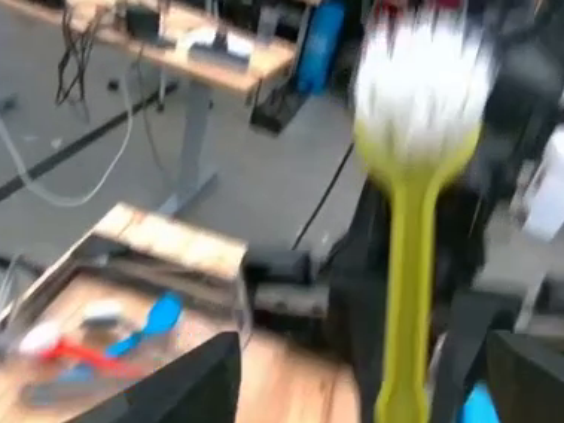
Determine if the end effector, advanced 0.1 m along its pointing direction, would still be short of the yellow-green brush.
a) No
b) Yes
a) No
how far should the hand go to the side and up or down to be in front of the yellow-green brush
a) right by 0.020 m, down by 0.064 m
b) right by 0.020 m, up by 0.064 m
b) right by 0.020 m, up by 0.064 m
